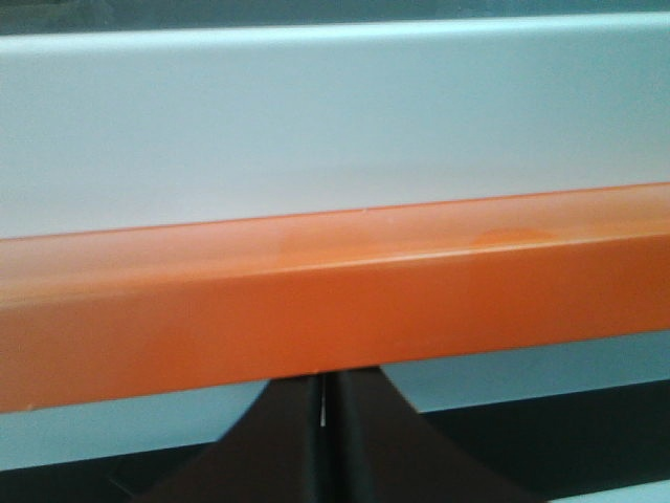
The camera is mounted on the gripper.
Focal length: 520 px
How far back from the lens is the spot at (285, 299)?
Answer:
8.8 cm
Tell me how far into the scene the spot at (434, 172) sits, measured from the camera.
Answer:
11.2 cm
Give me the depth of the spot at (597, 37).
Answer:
10.4 cm
